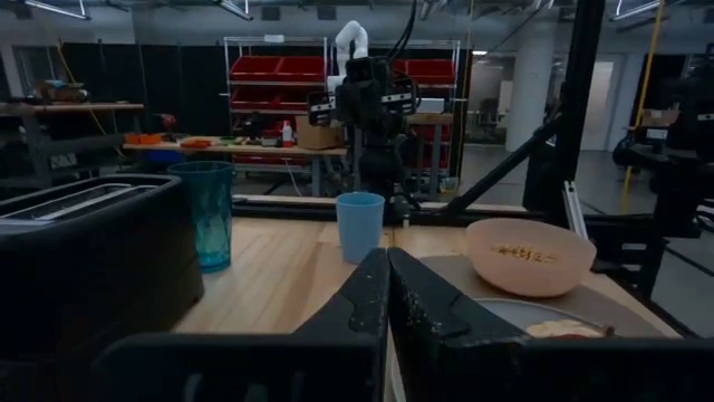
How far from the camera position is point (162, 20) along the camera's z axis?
4173 mm

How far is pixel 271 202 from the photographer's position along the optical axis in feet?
2.75

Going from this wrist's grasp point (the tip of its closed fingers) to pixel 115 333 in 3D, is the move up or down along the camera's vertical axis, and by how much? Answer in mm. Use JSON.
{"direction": "down", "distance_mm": 98}

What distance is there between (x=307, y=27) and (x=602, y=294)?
14.729 feet

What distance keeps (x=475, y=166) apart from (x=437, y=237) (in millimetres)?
4018

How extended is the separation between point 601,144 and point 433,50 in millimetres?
2977

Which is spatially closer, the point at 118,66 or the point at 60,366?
the point at 60,366

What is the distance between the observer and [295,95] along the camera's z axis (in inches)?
140.77

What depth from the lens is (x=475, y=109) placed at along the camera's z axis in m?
4.95

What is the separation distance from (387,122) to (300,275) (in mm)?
304

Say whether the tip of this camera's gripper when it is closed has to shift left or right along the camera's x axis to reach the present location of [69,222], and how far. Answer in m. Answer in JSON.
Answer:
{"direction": "left", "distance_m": 0.240}

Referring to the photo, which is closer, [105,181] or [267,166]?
[105,181]

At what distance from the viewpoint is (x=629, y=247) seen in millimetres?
727

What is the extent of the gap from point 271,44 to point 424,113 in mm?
2064

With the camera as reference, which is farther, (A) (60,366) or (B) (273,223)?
(B) (273,223)

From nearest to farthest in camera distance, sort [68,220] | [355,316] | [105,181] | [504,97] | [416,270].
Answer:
1. [355,316]
2. [416,270]
3. [68,220]
4. [105,181]
5. [504,97]

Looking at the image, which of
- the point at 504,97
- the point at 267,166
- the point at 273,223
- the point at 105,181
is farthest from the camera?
the point at 504,97

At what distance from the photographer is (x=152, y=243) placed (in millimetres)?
372

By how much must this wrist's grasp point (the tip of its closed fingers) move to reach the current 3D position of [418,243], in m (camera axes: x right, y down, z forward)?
(0.098, 0.052, 0.550)

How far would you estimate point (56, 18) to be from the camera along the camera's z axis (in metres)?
4.01

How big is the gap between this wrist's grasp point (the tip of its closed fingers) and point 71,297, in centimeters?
30.2

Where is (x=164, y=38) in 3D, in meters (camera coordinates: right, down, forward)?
(-2.290, -1.951, 4.198)

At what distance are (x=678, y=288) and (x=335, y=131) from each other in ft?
7.73

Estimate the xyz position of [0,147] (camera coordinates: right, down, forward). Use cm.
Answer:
(-305.2, -48.4, 304.3)

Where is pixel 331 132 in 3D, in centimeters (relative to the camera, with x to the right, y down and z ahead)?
(-19.2, -49.9, 249.0)

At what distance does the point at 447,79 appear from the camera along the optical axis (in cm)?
359.1

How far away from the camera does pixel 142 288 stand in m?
0.36
